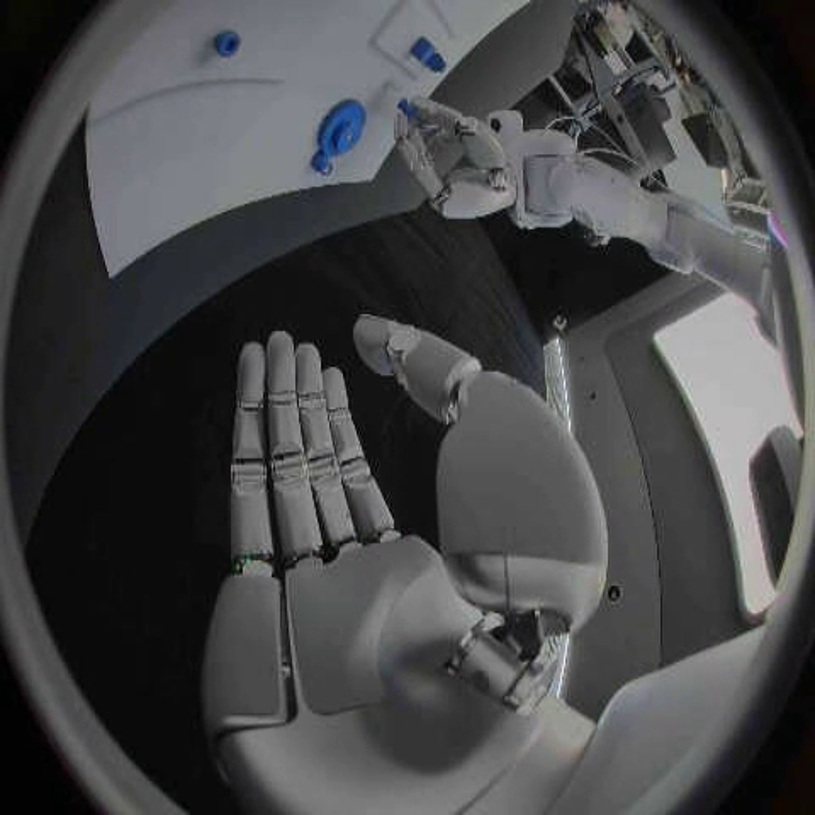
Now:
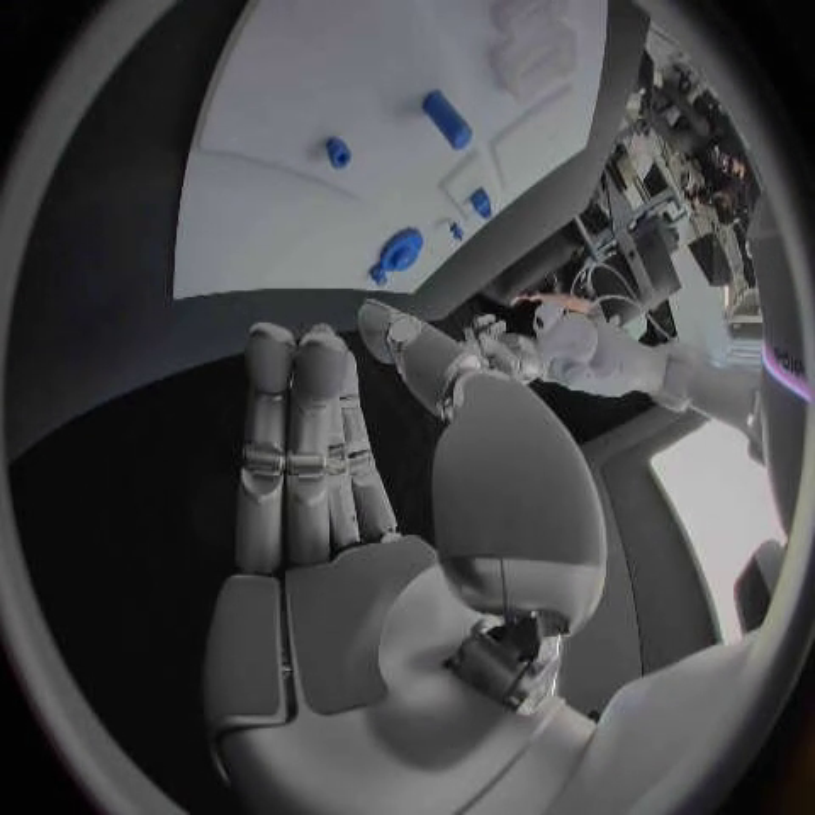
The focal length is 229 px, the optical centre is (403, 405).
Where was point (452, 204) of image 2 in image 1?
[391, 63]
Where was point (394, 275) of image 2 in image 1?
[340, 160]
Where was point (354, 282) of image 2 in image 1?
[297, 182]
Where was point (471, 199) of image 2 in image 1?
[413, 51]
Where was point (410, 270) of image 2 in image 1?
[356, 148]
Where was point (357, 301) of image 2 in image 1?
[309, 202]
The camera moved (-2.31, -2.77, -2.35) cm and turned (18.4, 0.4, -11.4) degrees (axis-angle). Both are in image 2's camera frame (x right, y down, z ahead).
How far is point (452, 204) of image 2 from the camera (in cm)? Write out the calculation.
Match in image 1: (391, 63)
Lens distortion: too large to triangulate
Depth by eye ≈ 24.7 cm
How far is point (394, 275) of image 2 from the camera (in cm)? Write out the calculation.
Match in image 1: (340, 160)
Lens distortion: too large to triangulate
Depth by eye ≈ 34.7 cm
